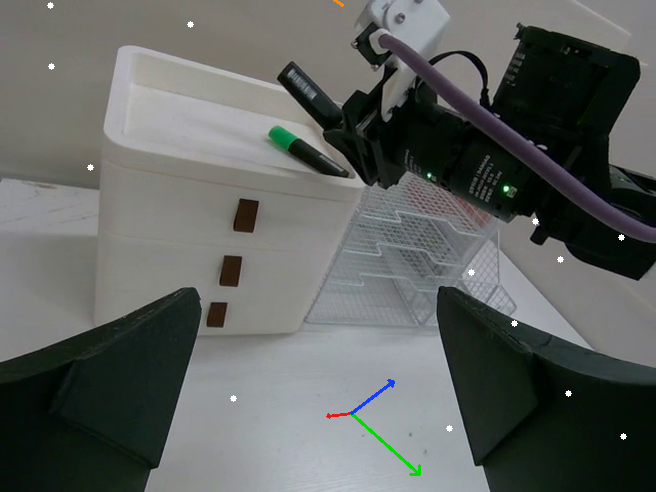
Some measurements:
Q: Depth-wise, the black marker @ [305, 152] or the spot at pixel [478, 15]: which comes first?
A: That would be the black marker @ [305, 152].
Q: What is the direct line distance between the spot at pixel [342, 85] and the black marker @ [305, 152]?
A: I'd say 32.4 cm.
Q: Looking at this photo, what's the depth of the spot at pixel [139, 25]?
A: Depth: 57.4 cm.
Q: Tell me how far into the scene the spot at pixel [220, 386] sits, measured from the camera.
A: It's roughly 48.1 cm from the lens.
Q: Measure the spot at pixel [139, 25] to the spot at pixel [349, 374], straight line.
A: Around 58.7 cm.
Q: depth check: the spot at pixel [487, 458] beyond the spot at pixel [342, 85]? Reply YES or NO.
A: NO
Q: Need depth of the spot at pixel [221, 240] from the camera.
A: Maybe 43.0 cm.
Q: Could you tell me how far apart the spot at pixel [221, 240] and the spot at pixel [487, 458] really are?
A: My estimate is 37.0 cm.
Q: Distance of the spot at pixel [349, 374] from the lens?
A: The depth is 56.9 cm.
